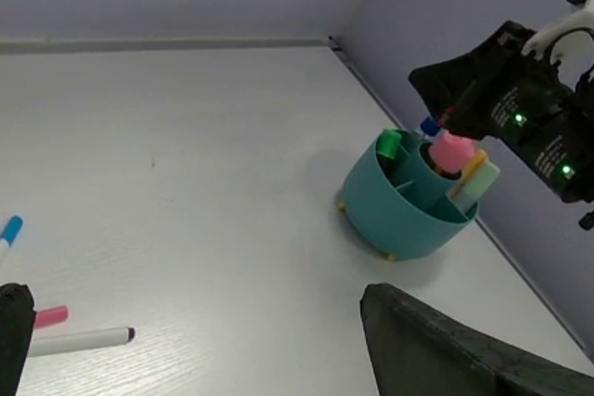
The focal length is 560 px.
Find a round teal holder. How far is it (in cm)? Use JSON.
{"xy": [392, 218], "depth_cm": 63.3}
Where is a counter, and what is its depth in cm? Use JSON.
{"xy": [228, 140], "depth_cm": 70.2}
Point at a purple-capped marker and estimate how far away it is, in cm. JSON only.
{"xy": [86, 341], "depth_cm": 46.4}
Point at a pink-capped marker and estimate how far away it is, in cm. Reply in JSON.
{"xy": [50, 315], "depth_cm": 46.4}
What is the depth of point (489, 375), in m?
0.083
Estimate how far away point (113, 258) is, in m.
0.529
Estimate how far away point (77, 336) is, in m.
0.462
